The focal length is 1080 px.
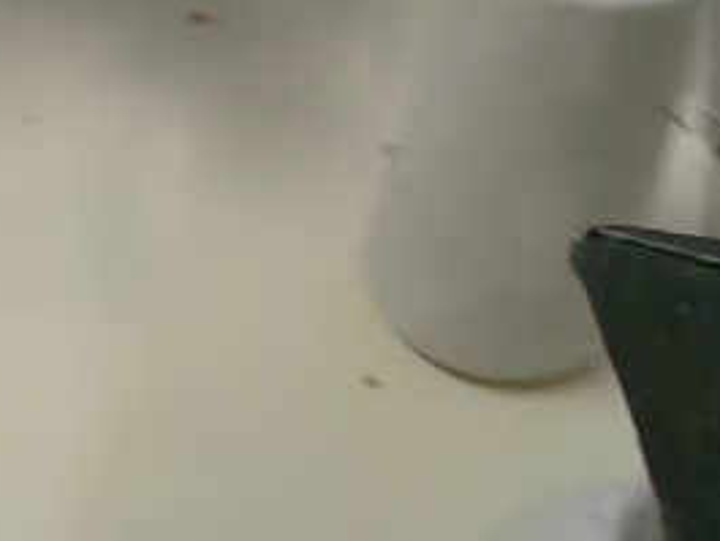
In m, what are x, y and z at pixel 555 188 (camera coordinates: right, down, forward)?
(0.050, -0.022, 0.294)

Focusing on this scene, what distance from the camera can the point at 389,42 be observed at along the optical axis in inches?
17.83

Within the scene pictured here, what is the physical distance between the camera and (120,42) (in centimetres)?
43.3

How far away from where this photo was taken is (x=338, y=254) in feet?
1.244

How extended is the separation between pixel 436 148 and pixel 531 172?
2.6 cm

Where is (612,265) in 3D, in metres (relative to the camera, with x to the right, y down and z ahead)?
(0.022, -0.001, 0.104)

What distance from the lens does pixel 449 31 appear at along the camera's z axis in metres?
0.283

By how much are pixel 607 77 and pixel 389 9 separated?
0.209 meters

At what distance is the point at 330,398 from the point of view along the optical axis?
0.344 metres

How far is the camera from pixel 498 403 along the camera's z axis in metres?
0.352

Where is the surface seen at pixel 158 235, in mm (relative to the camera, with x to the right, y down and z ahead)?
(-70, -12, 373)

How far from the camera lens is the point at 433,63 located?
293 mm

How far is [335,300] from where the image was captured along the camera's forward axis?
1.201 feet

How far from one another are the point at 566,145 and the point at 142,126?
183mm

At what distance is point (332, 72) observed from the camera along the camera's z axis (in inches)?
17.23
